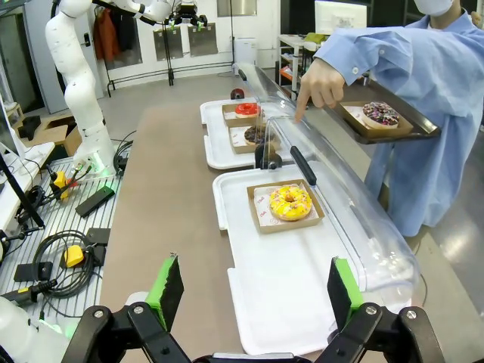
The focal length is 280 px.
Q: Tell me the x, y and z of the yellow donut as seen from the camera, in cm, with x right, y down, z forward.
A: (10.7, 3.1, 60.1)
